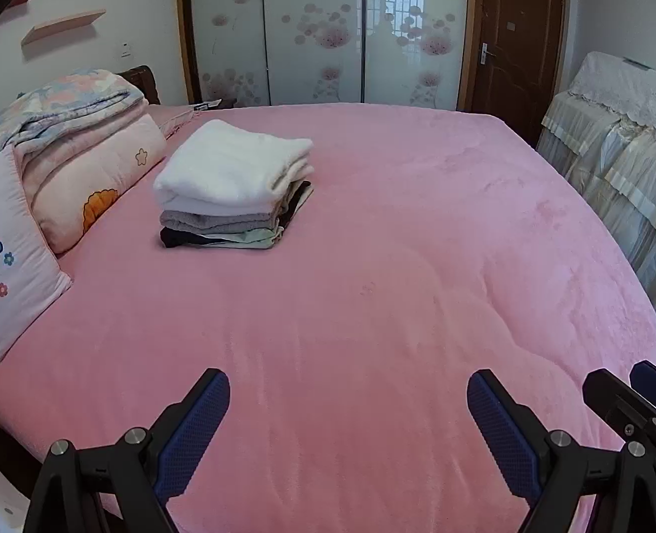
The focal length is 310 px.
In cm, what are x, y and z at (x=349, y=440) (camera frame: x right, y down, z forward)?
(2.2, 19.0, 29.9)

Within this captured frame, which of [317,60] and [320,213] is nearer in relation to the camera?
[320,213]

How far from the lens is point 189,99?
6.815 ft

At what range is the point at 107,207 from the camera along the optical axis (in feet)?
2.48

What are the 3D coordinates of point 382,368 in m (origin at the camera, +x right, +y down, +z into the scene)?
(0.067, 0.127, 0.364)

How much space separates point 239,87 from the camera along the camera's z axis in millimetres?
2044

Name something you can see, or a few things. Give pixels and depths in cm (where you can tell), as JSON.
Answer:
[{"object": "folded quilt", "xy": [71, 118]}, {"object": "brown door", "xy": [516, 34]}, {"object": "pink bed", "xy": [371, 299], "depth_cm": 44.8}]

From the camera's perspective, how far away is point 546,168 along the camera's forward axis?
2.770ft

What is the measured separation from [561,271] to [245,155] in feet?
2.13

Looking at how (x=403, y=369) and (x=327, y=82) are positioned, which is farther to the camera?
(x=327, y=82)

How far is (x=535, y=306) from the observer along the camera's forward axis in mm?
413

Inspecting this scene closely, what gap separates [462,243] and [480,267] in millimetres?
67

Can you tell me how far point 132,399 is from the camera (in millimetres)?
344

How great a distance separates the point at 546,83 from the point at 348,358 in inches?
125.55

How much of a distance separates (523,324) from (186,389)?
0.49 meters

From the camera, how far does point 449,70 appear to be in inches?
68.06

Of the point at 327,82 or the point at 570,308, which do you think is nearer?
the point at 570,308

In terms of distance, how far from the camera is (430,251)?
0.53 m
